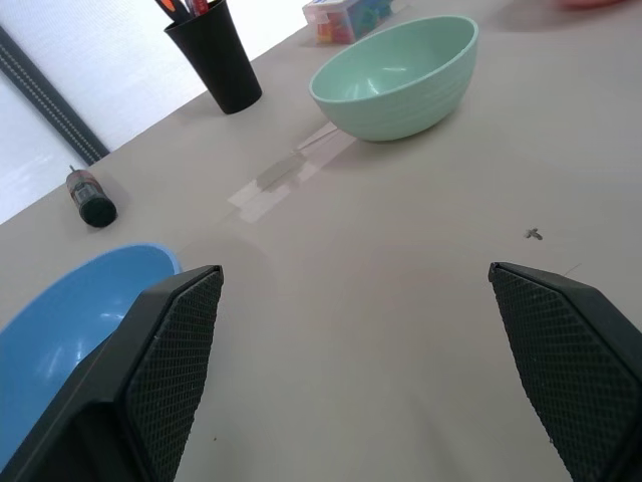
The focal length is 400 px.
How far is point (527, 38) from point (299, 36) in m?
0.433

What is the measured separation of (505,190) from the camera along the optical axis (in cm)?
22.8

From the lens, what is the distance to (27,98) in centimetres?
68.2

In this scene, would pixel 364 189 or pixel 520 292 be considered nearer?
pixel 520 292

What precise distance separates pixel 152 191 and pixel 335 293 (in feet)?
1.032

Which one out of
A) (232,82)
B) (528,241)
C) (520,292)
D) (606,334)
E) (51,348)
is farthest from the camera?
(232,82)

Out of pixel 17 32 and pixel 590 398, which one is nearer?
pixel 590 398

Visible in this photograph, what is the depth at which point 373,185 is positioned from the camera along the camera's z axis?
28.4 cm

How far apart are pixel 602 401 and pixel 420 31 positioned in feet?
1.154

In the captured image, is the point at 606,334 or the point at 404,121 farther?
the point at 404,121

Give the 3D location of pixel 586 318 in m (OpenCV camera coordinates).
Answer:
(0.047, 0.013, 0.068)

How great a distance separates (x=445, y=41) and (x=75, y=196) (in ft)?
1.387

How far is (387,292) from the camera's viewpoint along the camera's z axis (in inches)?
8.21

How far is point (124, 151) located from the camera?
61.7 cm

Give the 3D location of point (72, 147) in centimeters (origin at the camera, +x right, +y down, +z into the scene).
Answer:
(-46.5, -18.0, 73.5)

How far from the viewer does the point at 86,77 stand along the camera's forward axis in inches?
28.56

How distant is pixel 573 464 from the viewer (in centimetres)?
7.0

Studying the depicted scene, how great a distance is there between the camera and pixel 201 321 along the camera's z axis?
8.6 centimetres

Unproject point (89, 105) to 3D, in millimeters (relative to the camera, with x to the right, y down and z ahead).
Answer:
(-438, -261, 743)

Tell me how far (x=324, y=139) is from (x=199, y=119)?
0.284m

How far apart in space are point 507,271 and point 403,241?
5.36 inches

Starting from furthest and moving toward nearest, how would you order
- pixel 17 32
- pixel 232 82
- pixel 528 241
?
pixel 17 32 > pixel 232 82 > pixel 528 241

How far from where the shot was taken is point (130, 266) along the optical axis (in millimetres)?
270
